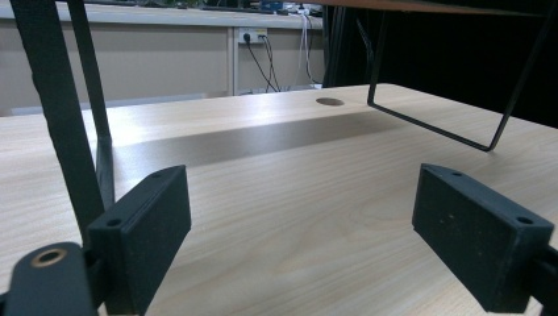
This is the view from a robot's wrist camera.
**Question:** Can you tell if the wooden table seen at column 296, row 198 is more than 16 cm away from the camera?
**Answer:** yes

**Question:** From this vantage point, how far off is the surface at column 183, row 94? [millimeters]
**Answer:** 1440 mm, roughly.

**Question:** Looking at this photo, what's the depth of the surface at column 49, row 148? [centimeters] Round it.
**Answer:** It's roughly 29 cm from the lens.

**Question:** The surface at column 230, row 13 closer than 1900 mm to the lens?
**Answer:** yes

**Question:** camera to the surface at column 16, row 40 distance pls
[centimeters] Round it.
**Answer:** About 104 cm from the camera.

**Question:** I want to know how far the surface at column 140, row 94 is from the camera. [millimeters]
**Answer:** 1331 mm.

